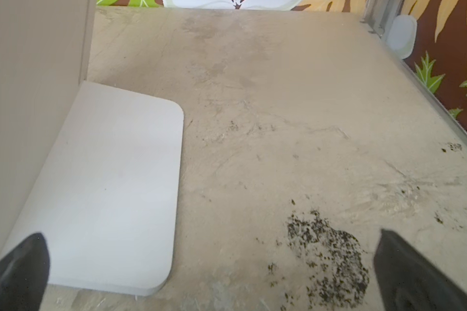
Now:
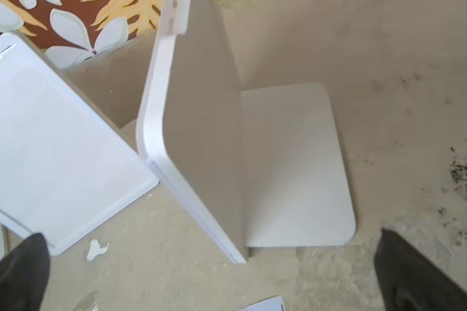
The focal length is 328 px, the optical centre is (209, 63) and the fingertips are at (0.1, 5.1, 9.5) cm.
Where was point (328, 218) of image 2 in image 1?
[138, 252]
